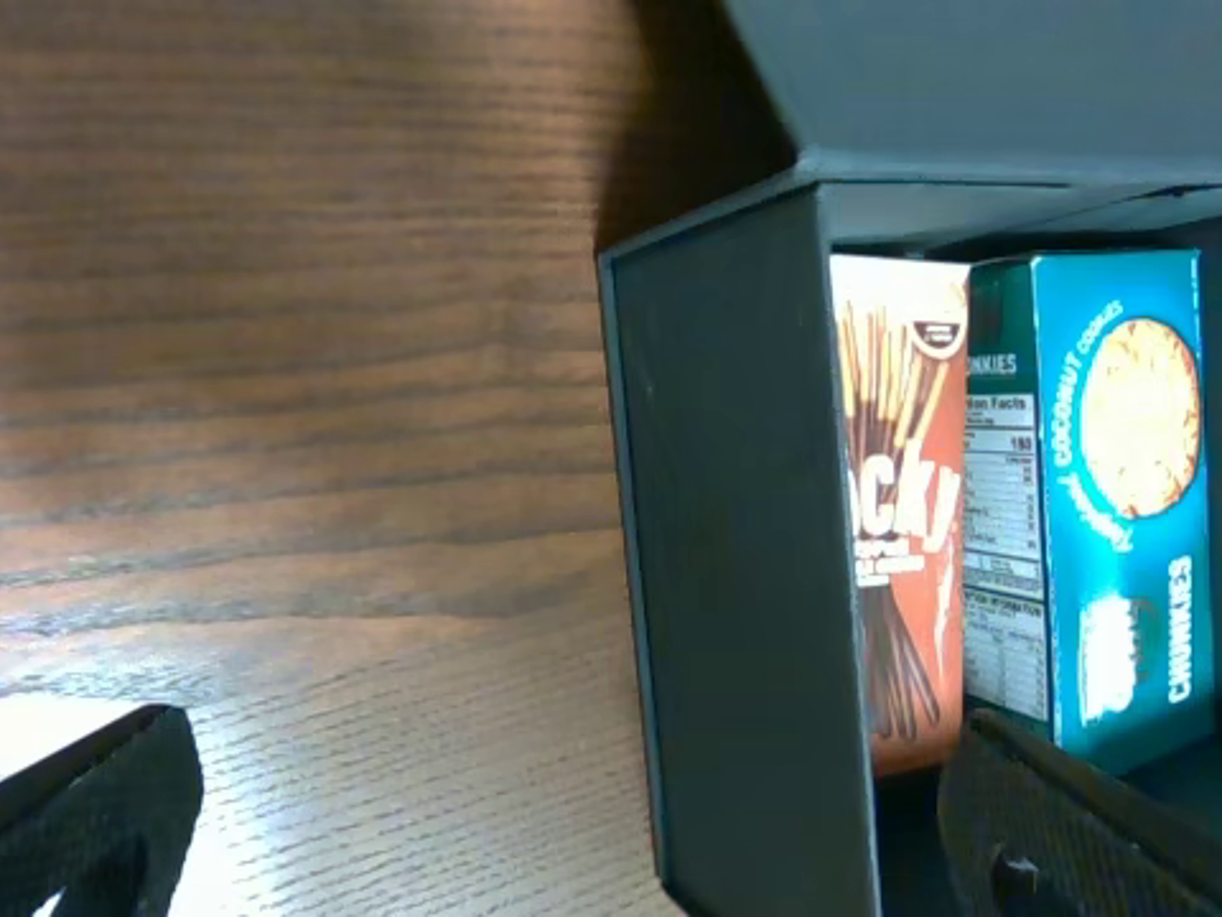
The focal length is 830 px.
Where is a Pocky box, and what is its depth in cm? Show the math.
Location: (899, 296)
Edges: (898, 261), (898, 770)
Apparent size = 770 - 261 = 509 px
True size ≈ 14.3 cm
Distance from the camera = focal length · true size / apparent size = 830 · 14.3 / 509 = 23.3 cm
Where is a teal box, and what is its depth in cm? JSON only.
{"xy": [1085, 457], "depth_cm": 23.7}
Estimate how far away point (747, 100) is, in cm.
24.1
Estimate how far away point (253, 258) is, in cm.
18.5
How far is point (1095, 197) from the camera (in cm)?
19.9
